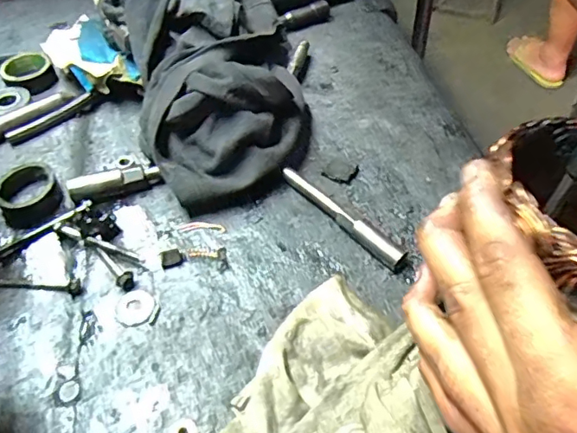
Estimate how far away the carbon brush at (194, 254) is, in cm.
31.8
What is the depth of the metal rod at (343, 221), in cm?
33.9
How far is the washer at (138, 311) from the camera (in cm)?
29.5
